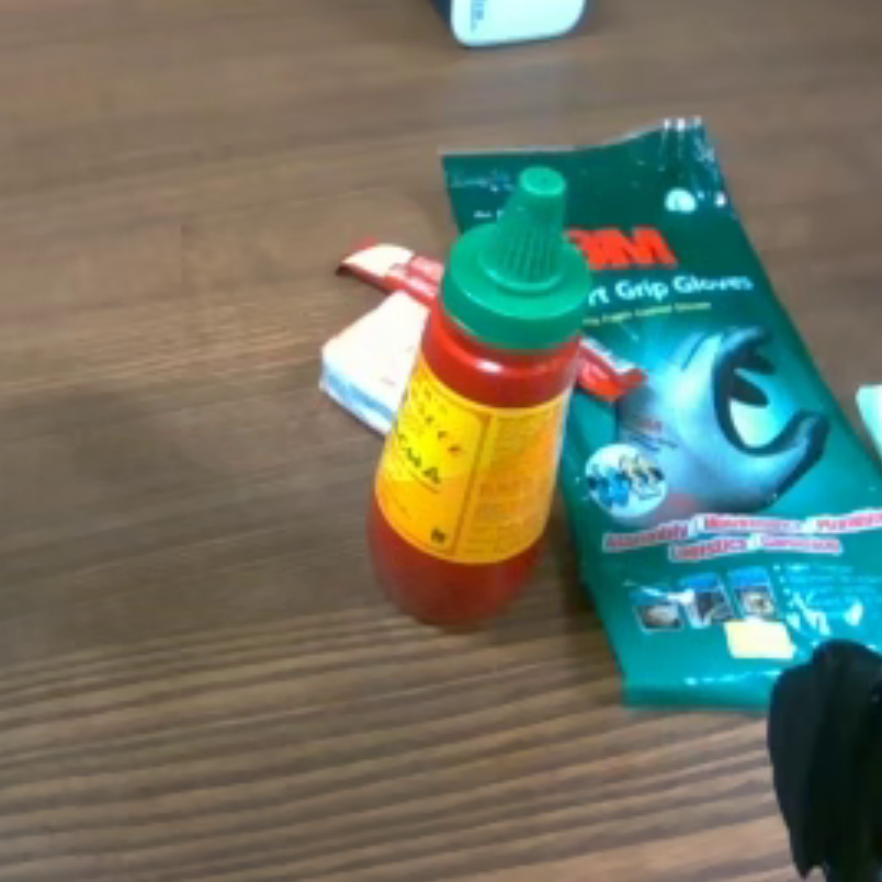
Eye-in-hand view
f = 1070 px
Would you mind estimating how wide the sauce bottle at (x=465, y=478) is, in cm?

About 4.5 centimeters.

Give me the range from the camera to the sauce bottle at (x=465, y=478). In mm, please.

About 326 millimeters.

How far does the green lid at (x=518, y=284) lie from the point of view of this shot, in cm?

About 28.7 centimeters.

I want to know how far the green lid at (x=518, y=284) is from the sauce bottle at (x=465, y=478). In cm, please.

About 7.0 centimeters.

